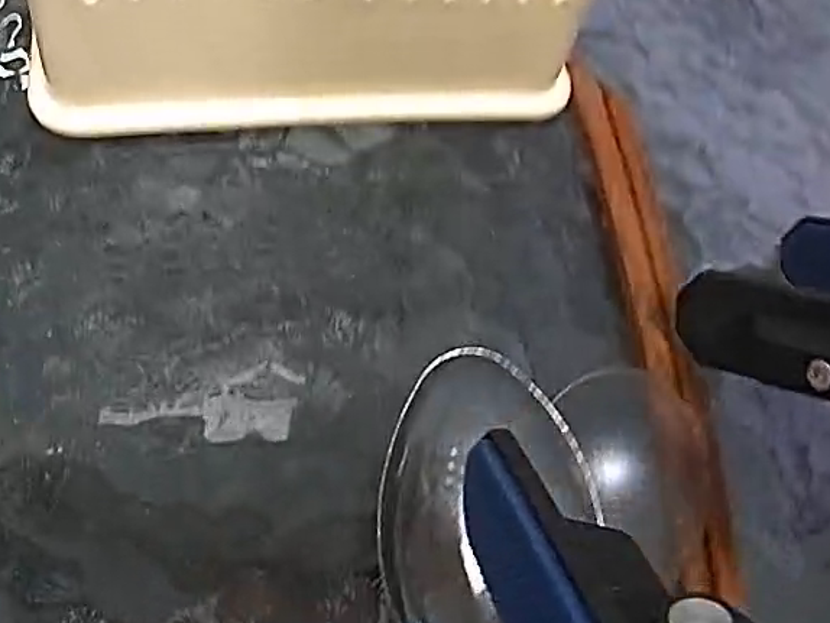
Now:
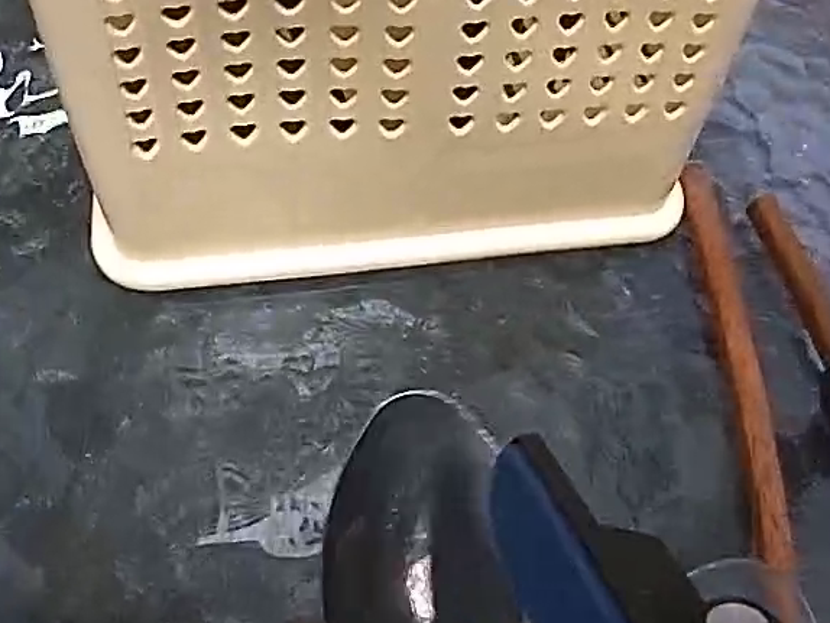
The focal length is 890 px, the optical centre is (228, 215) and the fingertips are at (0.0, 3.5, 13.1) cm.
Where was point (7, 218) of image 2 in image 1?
out of view
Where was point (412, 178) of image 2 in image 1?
[325, 37]
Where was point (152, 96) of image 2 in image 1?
out of view
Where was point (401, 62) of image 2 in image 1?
out of view
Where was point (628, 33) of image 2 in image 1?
out of view
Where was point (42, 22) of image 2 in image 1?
out of view
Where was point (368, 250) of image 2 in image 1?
[282, 107]
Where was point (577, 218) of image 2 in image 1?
[471, 91]
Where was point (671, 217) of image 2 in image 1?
[558, 100]
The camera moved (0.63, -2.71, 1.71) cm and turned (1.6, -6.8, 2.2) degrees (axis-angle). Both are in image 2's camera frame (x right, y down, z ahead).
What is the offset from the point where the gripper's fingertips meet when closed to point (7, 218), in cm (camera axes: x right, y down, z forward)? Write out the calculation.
Match in image 1: out of view, so can't triangulate
Depth by eye: about 20.7 cm
Right of the camera = (x - centre x) * depth / focal length = (7 - 228) * 20.7 / 890 = -5.1 cm
Down from the camera = (y - centre y) * depth / focal length = (218 - 215) * 20.7 / 890 = 0.1 cm
From the fingertips = (right, down, depth) - fingertips = (-5.1, 0.1, 20.7) - (0.0, 3.5, 13.1) = (-5.1, -3.4, 7.6) cm
Between the fingers? no
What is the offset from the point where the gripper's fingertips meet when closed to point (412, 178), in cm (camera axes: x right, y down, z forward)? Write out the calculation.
Match in image 1: (325, 37)
Lens distortion: small
Corrected for the turn = (325, 37) rotated by (-1.6, 6.8, -2.2) degrees = (426, 54)
Disparity in y = 54 - 178 = -124 px
Pixels from centre = 54 - 215 = -161 px
Depth = (focal length * move down - pixels from centre * move ahead) / disparity = (890 * (-2.71) - (-161) * 1.71) / (-124) = (-2411.9 - (-275.31)) / (-124) = -2136.59 / (-124) = 17.2 cm
Right of the camera = (x - centre x) * depth / focal length = (412 - 228) * 17.2 / 890 = 3.6 cm
Down from the camera = (y - centre y) * depth / focal length = (178 - 215) * 17.2 / 890 = -0.7 cm
From the fingertips = (right, down, depth) - fingertips = (3.6, -0.7, 17.2) - (0.0, 3.5, 13.1) = (3.6, -4.2, 4.1) cm
Between the fingers? no
